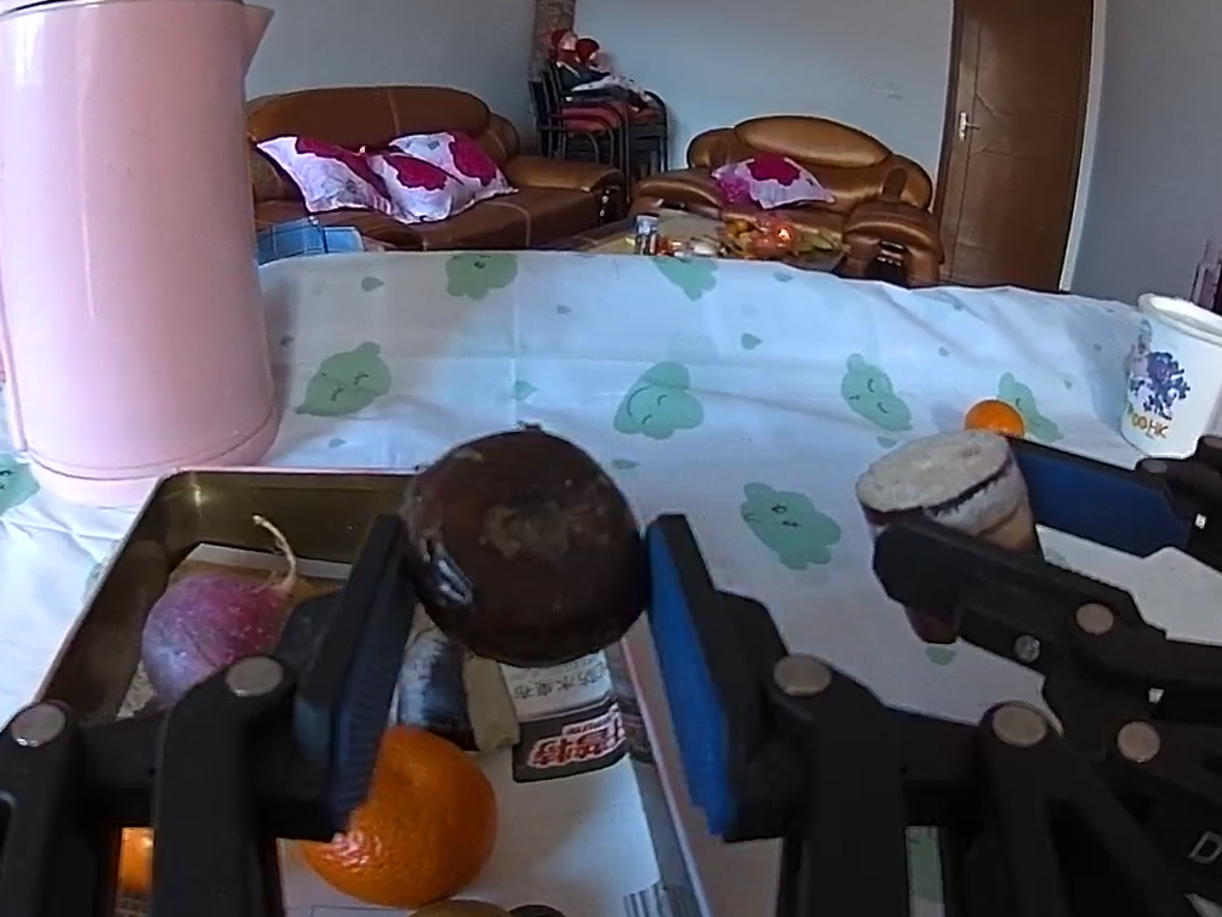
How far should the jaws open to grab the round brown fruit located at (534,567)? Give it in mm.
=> Best guess: 35 millimeters.
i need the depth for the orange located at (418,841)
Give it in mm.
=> Looks like 130 millimeters.
